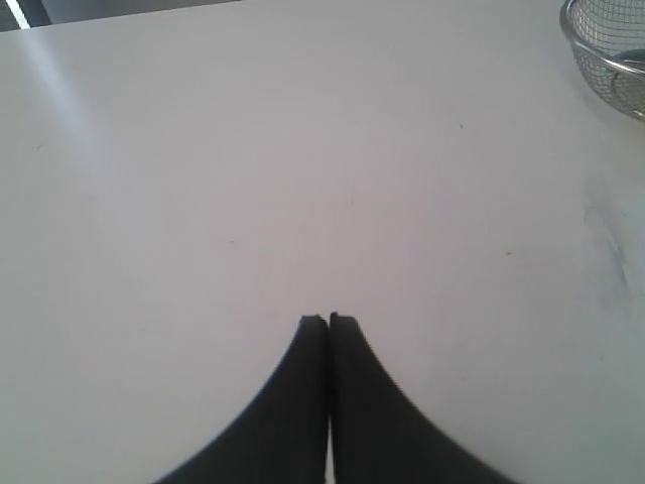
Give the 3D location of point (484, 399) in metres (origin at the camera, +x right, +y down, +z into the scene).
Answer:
(0.077, 0.085, 0.237)

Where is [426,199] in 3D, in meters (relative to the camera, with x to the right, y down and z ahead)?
(0.073, -0.014, 0.344)

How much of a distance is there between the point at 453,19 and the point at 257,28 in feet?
0.74

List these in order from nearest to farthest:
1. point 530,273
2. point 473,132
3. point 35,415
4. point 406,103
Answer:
point 35,415, point 530,273, point 473,132, point 406,103

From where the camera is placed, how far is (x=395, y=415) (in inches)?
2.97

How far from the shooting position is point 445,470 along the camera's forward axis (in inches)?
2.40

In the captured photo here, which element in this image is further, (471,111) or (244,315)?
(471,111)

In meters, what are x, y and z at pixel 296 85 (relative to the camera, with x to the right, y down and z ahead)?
(-0.024, -0.131, 0.484)

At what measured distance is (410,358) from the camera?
0.841ft

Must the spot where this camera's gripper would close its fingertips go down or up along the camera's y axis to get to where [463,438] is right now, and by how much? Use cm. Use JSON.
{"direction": "down", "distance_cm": 6.6}

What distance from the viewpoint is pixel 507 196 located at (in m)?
0.34

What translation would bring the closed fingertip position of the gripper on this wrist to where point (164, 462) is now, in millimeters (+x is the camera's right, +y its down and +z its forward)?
(-73, 79, 110)

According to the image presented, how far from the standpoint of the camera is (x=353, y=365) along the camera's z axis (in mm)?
91

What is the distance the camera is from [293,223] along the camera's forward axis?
33.8 centimetres

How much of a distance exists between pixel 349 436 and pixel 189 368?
21.1cm

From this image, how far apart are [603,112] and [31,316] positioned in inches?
17.19

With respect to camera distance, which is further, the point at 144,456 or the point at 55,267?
the point at 55,267

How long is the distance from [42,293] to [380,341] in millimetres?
211

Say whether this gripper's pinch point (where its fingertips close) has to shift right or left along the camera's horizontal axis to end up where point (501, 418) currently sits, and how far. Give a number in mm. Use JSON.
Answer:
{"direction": "right", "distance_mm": 81}

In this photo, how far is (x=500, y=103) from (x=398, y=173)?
0.13 metres

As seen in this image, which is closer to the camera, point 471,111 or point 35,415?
point 35,415

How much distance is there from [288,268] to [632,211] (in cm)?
22.1

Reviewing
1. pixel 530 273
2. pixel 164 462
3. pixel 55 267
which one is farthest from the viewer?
pixel 55 267

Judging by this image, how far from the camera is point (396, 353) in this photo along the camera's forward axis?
0.26m

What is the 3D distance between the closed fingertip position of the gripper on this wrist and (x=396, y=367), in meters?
0.14

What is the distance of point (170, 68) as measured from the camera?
0.54m

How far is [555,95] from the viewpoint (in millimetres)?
427
